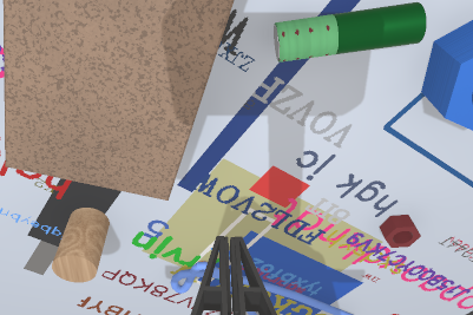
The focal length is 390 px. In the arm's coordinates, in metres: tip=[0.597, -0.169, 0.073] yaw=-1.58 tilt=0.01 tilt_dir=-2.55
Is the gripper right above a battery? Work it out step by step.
Battery: at (349, 32)
Where the gripper would land: (224, 160)
Gap right in the picture ≈ 0.039 m
Gap up in the picture ≈ 0.069 m
Picture right, in the arm's axes = (cos(yaw), sin(yaw)) = (cos(-1.58), sin(-1.58)) = (-0.009, -1.000)
Picture up, in the arm's axes = (-sin(yaw), cos(yaw)) = (1.000, -0.009)
Move = gap right × picture right + gap up × picture up = 0.039 × (-0.009, -1.000) + 0.069 × (1.000, -0.009) = (0.069, -0.040) m
Goal = tip + move = (0.597, -0.169) + (0.069, -0.040) = (0.666, -0.209) m
Distance to move = √(0.069² + (-0.040)²) = 0.080 m
Lined up (within 0.02 m)? 0.080 ≥ 0.02, so no
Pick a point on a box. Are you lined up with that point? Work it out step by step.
Box: at (118, 6)
Where the gripper would land: (224, 160)
Gap right in the picture ≈ -0.035 m
Gap up in the picture ≈ 0.082 m
Picture right, in the arm's axes = (cos(yaw), sin(yaw)) = (cos(-1.58), sin(-1.58)) = (-0.009, -1.000)
Picture up, in the arm's axes = (-sin(yaw), cos(yaw)) = (1.000, -0.009)
Move = gap right × picture right + gap up × picture up = -0.035 × (-0.009, -1.000) + 0.082 × (1.000, -0.009) = (0.082, 0.034) m
Goal = tip + move = (0.597, -0.169) + (0.082, 0.034) = (0.679, -0.135) m
Distance to move = √(0.082² + 0.034²) = 0.089 m
Lined up (within 0.02 m)? 0.089 ≥ 0.02, so no
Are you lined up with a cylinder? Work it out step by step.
Cylinder: at (81, 245)
Where the gripper would land: (224, 160)
Gap right in the picture ≈ -0.067 m
Gap up in the picture ≈ -0.035 m
Picture right, in the arm's axes = (cos(yaw), sin(yaw)) = (cos(-1.58), sin(-1.58)) = (-0.009, -1.000)
Picture up, in the arm's axes = (-sin(yaw), cos(yaw)) = (1.000, -0.009)
Move = gap right × picture right + gap up × picture up = -0.067 × (-0.009, -1.000) + (-0.035) × (1.000, -0.009) = (-0.034, 0.067) m
Goal = tip + move = (0.597, -0.169) + (-0.034, 0.067) = (0.563, -0.102) m
Distance to move = √((-0.034)² + 0.067²) = 0.075 m
Lined up (within 0.02 m)? 0.075 ≥ 0.02, so no
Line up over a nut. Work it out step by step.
Nut: at (399, 225)
Where the gripper would land: (224, 160)
Gap right in the picture ≈ 0.091 m
Gap up in the picture ≈ -0.035 m
Picture right, in the arm's axes = (cos(yaw), sin(yaw)) = (cos(-1.58), sin(-1.58)) = (-0.009, -1.000)
Picture up, in the arm's axes = (-sin(yaw), cos(yaw)) = (1.000, -0.009)
Move = gap right × picture right + gap up × picture up = 0.091 × (-0.009, -1.000) + (-0.035) × (1.000, -0.009) = (-0.036, -0.091) m
Goal = tip + move = (0.597, -0.169) + (-0.036, -0.091) = (0.561, -0.260) m
Distance to move = √((-0.036)² + (-0.091)²) = 0.098 m
Lined up before moving (within 0.02 m)? 0.098 ≥ 0.02, so no
